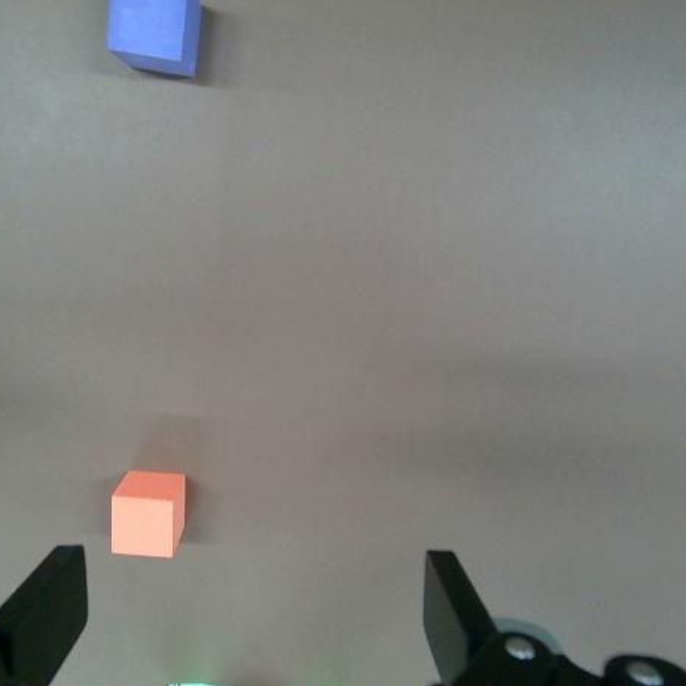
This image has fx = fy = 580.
I'm the arm. In my wrist camera, how far is the purple block near x=155, y=29 above or below where I'm pointing? [mm] up 278 millimetres
Distance from the jaw tips to the purple block near x=155, y=29 along the approach axis? [mm] 322 millimetres
What is the depth value of the orange block near x=149, y=515? [mm] 558 millimetres
left or right for the purple block near x=155, y=29 left
Is the orange block near x=149, y=515 sitting left or right of the fingertips? left
